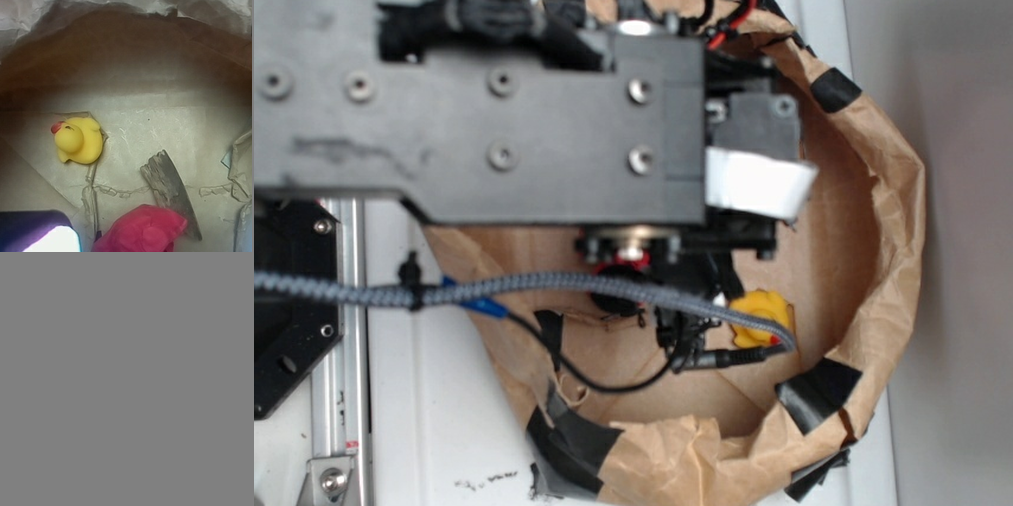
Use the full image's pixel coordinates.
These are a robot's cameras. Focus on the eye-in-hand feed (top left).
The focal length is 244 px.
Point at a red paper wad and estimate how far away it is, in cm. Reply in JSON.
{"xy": [138, 247], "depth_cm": 13.0}
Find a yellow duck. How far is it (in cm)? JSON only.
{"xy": [79, 140], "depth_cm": 16.2}
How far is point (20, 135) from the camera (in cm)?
17.9
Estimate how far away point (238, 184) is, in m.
0.188
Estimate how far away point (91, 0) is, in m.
0.103
